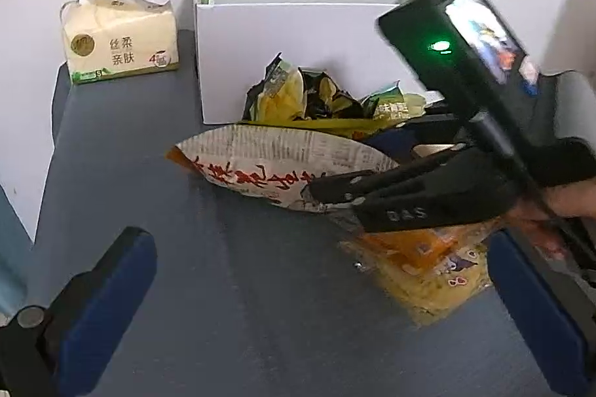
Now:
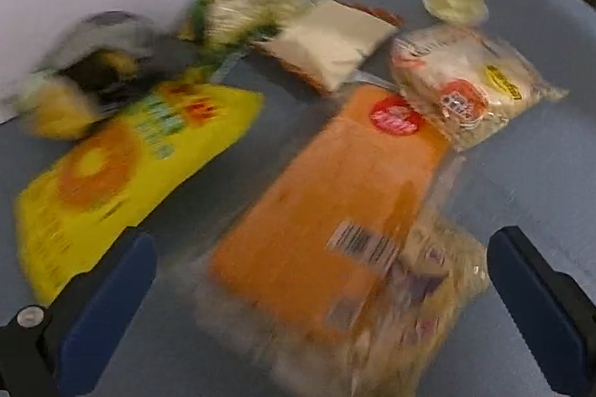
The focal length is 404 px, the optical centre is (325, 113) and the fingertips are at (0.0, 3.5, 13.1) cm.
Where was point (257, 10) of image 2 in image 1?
[401, 115]
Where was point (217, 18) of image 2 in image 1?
[381, 112]
